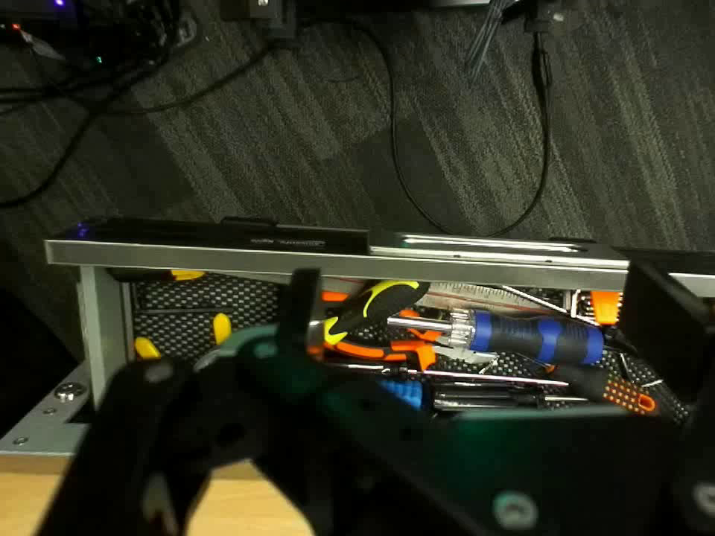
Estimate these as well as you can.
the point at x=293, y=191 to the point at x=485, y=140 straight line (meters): 0.53
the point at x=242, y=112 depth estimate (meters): 1.44
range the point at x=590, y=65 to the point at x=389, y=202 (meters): 0.64
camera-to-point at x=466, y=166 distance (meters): 1.46
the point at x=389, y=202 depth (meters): 1.49
